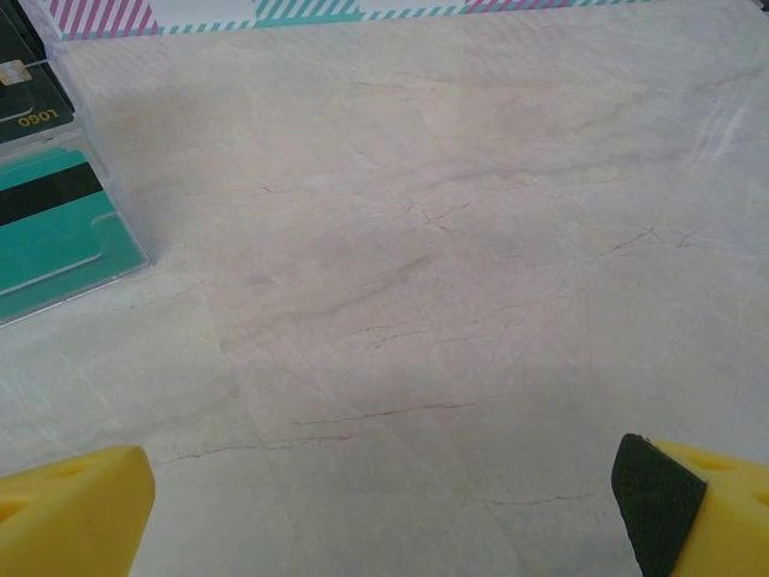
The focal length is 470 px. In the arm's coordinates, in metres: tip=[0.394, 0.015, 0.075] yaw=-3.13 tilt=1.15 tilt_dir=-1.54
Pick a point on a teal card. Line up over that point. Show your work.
Teal card: pixel (54, 228)
Going straight down, the gripper lands at: (399, 539)
Offset right in the image: about -0.140 m
Offset up in the image: about 0.114 m
Image right, in the arm's axes = (cos(yaw), sin(yaw)) = (cos(-3.13), sin(-3.13)) = (-1.000, -0.012)
Image up, in the arm's axes = (-sin(yaw), cos(yaw)) = (0.012, -1.000)
Move = offset right * image right + offset up * image up = -0.140 * (-1.000, -0.012) + 0.114 * (0.012, -1.000) = (0.141, -0.112) m
Goal = tip + move = (0.394, 0.015) + (0.141, -0.112) = (0.535, -0.097) m
Distance to move = sqrt(0.141^2 + (-0.112)^2) = 0.180 m
Lined up before moving (within 0.02 m)? 0.180 >= 0.02, so no
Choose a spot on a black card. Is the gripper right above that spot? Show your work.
Black card: pixel (24, 84)
Going straight down, the gripper lands at: (399, 539)
Offset right in the image: about -0.141 m
Offset up in the image: about 0.151 m
Image right, in the arm's axes = (cos(yaw), sin(yaw)) = (cos(-3.13), sin(-3.13)) = (-1.000, -0.012)
Image up, in the arm's axes = (-sin(yaw), cos(yaw)) = (0.012, -1.000)
Move = offset right * image right + offset up * image up = -0.141 * (-1.000, -0.012) + 0.151 * (0.012, -1.000) = (0.143, -0.149) m
Goal = tip + move = (0.394, 0.015) + (0.143, -0.149) = (0.537, -0.134) m
Distance to move = sqrt(0.143^2 + (-0.149)^2) = 0.207 m
Lined up (within 0.02 m)? 0.207 >= 0.02, so no
